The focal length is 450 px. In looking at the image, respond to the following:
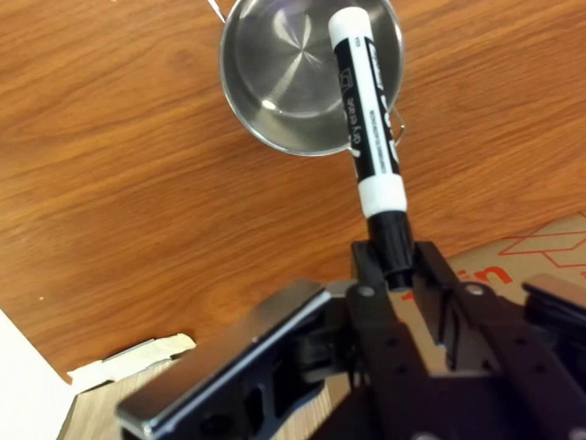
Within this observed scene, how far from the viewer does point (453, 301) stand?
0.399 feet

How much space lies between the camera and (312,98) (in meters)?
0.30

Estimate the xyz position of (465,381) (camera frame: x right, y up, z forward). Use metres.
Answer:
(0.035, -0.033, 0.089)

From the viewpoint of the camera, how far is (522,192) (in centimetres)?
34.5

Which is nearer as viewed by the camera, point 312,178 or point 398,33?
point 398,33

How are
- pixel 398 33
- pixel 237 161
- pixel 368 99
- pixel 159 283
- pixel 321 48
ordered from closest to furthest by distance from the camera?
pixel 368 99 → pixel 398 33 → pixel 321 48 → pixel 237 161 → pixel 159 283

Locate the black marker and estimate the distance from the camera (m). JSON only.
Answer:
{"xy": [367, 118], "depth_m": 0.173}

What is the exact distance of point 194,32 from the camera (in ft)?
0.91

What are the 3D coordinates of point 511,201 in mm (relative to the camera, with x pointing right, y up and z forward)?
(175, 15, 348)

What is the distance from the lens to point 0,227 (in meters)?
0.33

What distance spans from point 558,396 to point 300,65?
257mm

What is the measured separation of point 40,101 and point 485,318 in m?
0.29

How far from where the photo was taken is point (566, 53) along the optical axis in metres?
0.30

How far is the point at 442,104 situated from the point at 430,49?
38 millimetres

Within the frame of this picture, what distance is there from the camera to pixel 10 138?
30.0cm

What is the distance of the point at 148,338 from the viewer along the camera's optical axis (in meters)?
0.38

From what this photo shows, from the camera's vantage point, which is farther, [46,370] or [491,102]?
[46,370]
